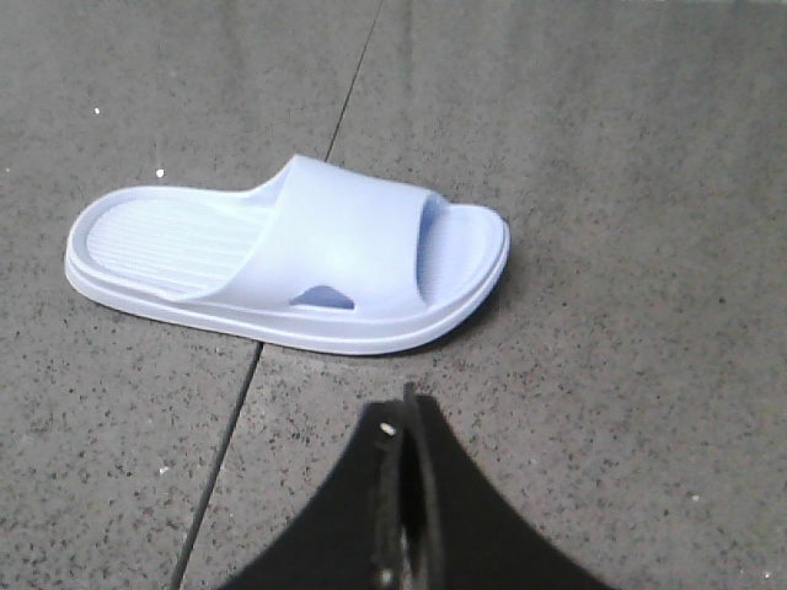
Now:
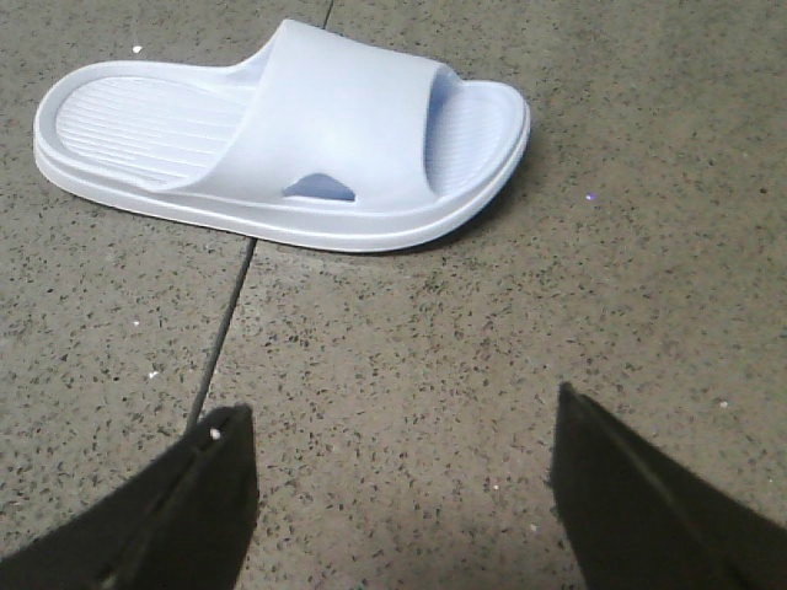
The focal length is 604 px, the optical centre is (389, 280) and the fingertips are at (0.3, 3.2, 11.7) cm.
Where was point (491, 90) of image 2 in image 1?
[474, 212]
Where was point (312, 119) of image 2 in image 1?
[318, 239]
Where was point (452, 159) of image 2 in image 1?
[441, 271]
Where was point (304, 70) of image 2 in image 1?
[312, 198]
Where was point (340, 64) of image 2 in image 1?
[343, 193]
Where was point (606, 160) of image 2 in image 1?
[580, 272]
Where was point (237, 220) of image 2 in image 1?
[247, 326]
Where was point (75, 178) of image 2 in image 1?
[101, 289]
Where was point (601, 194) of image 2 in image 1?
[576, 303]
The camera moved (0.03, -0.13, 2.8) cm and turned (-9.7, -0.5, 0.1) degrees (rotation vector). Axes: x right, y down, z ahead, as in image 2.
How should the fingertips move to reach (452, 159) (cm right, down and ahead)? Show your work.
Match in image 1: (441, 271)
Lens distortion: small
With the camera's turn undone = (441, 271) rotated by (9.7, 0.5, -0.1) degrees = (447, 167)
Parallax in y = 167 - 159 = 8 px, too small to triangulate
Depth ~ 27.9 cm
Right of the camera = (x - centre x) * depth / focal length = (452 - 389) * 27.9 / 604 = 2.9 cm
Down from the camera = (y - centre y) * depth / focal length = (159 - 280) * 27.9 / 604 = -5.6 cm
From the fingertips = (right, down, depth) - fingertips = (2.9, -5.6, 27.9) - (0.3, 3.2, 11.7) = (2.6, -8.8, 16.2) cm
Would closing now pinch that exact spot? no
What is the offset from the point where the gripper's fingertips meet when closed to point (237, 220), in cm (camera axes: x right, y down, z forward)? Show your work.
Match in image 1: (247, 326)
Lens distortion: small
With the camera's turn undone = (247, 326) rotated by (9.7, 0.5, -0.1) degrees = (252, 224)
Parallax in x = 252 - 237 = 15 px
Pixels from centre = 252 - 389 = -137 px
Depth = (focal length * move right - pixels from centre * move ahead) / parallax = (604 * 0.03 - (-137) * 2.8) / 15 = (18.12 - (-383.6)) / 15 = 401.72 / 15 = 26.8 cm
Right of the camera = (x - centre x) * depth / focal length = (237 - 389) * 26.8 / 604 = -6.7 cm
Down from the camera = (y - centre y) * depth / focal length = (220 - 280) * 26.8 / 604 = -2.7 cm
From the fingertips = (right, down, depth) - fingertips = (-6.7, -2.7, 26.8) - (0.3, 3.2, 11.7) = (-7.0, -5.9, 15.1) cm
Would closing now pinch that exact spot? no
